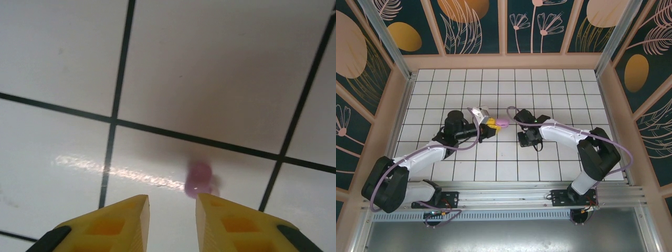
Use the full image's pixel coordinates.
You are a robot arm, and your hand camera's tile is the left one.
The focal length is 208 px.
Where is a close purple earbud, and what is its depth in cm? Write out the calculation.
Location: (199, 178)
Endpoints: (186, 179), (211, 180)
Size in the image = √((211 − 186)² + (180 − 179)²) = 25 px
Real size ≈ 1.5 cm
Depth = focal length × real size / size in the image = 208 × 1.5 / 25 = 12.5 cm
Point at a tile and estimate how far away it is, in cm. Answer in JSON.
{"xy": [220, 63], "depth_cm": 10.9}
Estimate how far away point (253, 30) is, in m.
0.104
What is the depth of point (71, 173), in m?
0.132
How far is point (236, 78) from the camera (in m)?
0.111
